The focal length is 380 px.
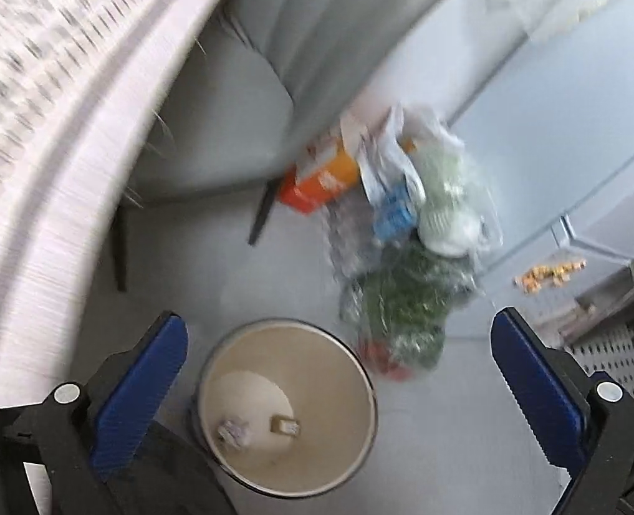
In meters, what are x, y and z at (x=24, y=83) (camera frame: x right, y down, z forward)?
(-0.167, -0.089, 0.151)

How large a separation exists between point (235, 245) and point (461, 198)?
1.936ft

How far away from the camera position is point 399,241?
0.925m

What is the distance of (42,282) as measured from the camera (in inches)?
4.96

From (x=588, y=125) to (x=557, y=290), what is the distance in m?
0.493

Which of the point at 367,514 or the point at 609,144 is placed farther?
the point at 367,514

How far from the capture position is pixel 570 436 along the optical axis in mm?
64

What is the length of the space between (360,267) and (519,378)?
0.936 m

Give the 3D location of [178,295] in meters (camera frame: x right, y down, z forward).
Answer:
(-0.335, 0.099, 0.890)

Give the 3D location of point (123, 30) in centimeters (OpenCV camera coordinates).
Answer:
(-13.5, -14.8, 20.3)

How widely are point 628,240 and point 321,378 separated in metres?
0.804

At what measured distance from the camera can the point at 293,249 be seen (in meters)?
1.099

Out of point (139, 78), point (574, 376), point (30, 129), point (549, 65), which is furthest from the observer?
point (549, 65)

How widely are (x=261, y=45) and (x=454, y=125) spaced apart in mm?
624

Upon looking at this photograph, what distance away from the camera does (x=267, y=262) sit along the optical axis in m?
1.045

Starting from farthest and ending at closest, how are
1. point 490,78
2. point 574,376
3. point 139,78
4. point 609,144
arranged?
point 490,78 > point 609,144 > point 139,78 > point 574,376

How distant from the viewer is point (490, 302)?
36.56 inches

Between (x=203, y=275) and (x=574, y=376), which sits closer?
(x=574, y=376)

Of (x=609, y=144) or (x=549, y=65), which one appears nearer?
(x=609, y=144)

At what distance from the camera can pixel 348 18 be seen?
1.812ft

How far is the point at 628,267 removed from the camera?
3.377ft

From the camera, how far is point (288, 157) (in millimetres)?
641

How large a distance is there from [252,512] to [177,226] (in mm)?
736
